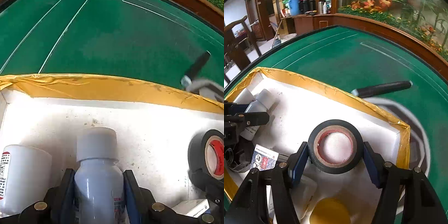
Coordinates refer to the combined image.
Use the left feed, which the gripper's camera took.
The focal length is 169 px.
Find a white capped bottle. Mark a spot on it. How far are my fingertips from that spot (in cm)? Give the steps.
Where the fingertips would meet: pixel (97, 173), depth ≈ 13.1 cm
White capped bottle: pixel (98, 188), depth ≈ 9.1 cm
Ahead = object depth - fingertip depth = 9.1 - 13.1 = -4.0 cm
Right of the fingertips ≈ 0.0 cm
Down from the fingertips ≈ -0.2 cm
Total distance = √(ahead² + right² + down²) = √((-4.0)² + 0.0² + (-0.2)²) = 4.0 cm
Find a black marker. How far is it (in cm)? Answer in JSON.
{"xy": [197, 67], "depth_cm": 21.5}
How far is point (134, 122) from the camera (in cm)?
15.4
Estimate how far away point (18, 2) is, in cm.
20.7
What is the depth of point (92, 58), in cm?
18.0
